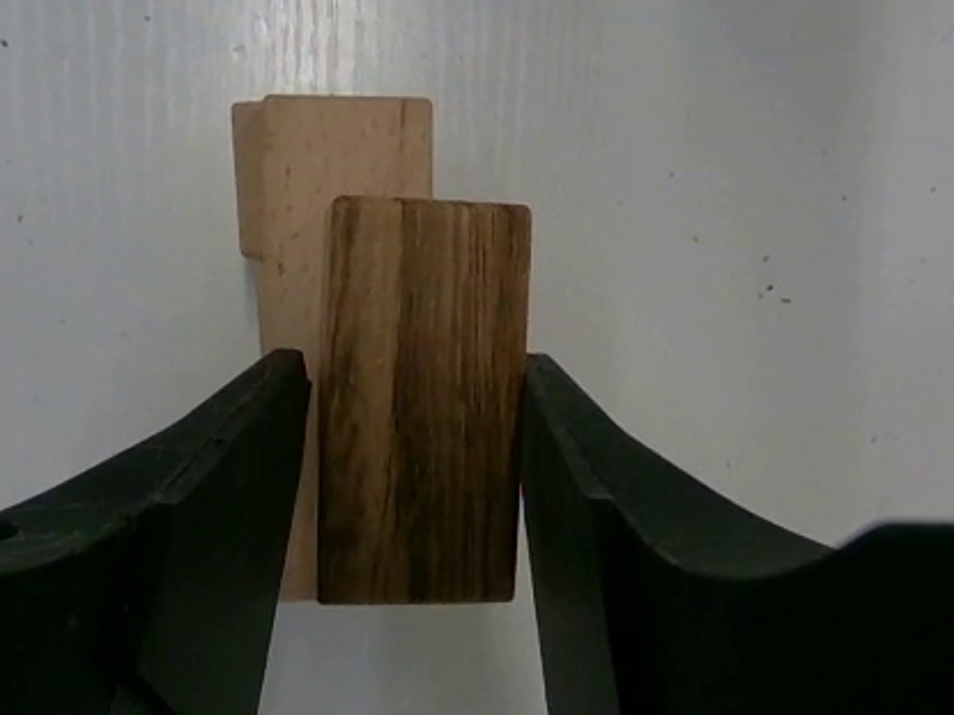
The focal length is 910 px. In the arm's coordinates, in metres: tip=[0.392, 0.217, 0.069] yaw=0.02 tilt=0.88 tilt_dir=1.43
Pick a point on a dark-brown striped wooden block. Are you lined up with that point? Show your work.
Dark-brown striped wooden block: at (424, 403)
Going straight down, the gripper lands at: (407, 373)
Gap right in the image ≈ -0.001 m
Gap up in the image ≈ -0.002 m
Image right, in the arm's axes = (cos(yaw), sin(yaw)) = (cos(0.02), sin(0.02)) = (1.000, 0.020)
Image up, in the arm's axes = (-sin(yaw), cos(yaw)) = (-0.020, 1.000)
Move = gap right * image right + gap up * image up = -0.001 * (1.000, 0.020) + (-0.002) * (-0.020, 1.000) = (-0.001, -0.002) m
New position = tip + move = (0.392, 0.217) + (-0.001, -0.002) = (0.391, 0.215) m
Distance to move = sqrt((-0.001)^2 + (-0.002)^2) = 0.002 m
Lined up (within 0.02 m)? 0.002 < 0.02, so yes
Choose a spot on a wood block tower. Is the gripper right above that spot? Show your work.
Wood block tower: at (343, 162)
Going straight down, the gripper lands at: (407, 373)
Gap right in the image ≈ -0.010 m
Gap up in the image ≈ 0.036 m
Image right, in the arm's axes = (cos(yaw), sin(yaw)) = (cos(0.02), sin(0.02)) = (1.000, 0.020)
Image up, in the arm's axes = (-sin(yaw), cos(yaw)) = (-0.020, 1.000)
Move = gap right * image right + gap up * image up = -0.010 * (1.000, 0.020) + 0.036 * (-0.020, 1.000) = (-0.011, 0.036) m
New position = tip + move = (0.392, 0.217) + (-0.011, 0.036) = (0.381, 0.253) m
Distance to move = sqrt((-0.011)^2 + 0.036^2) = 0.038 m
Lined up (within 0.02 m)? 0.038 >= 0.02, so no
